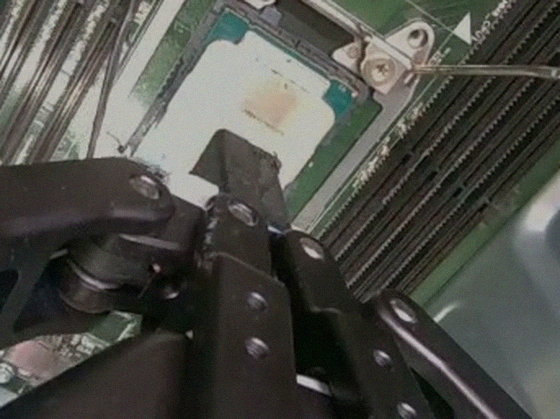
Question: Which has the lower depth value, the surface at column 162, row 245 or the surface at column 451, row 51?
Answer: the surface at column 162, row 245

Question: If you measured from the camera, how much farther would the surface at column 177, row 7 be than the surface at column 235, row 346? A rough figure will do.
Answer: 96 millimeters

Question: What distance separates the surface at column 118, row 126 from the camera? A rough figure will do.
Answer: 193 millimeters

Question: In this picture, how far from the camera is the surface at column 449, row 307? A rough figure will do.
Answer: 225 millimeters

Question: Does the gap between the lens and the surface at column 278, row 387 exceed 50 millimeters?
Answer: yes

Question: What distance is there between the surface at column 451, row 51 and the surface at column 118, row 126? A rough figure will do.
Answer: 100 millimeters

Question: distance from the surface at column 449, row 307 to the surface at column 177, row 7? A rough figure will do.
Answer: 132 millimeters

